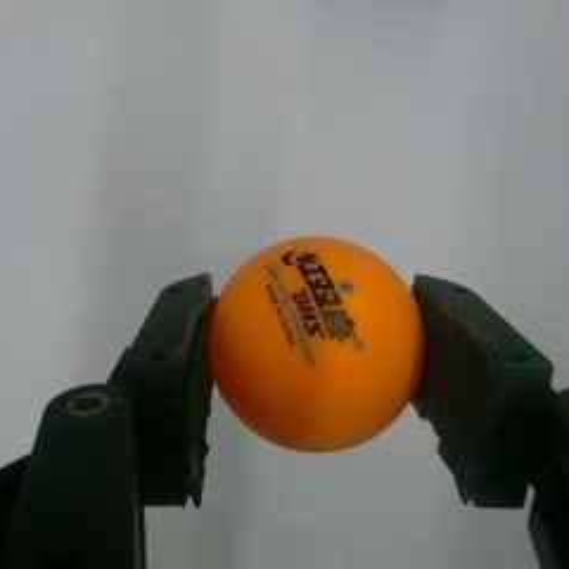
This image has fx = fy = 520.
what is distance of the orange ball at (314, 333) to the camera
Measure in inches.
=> 2.7 in
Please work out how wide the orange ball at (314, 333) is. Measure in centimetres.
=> 3.3 cm
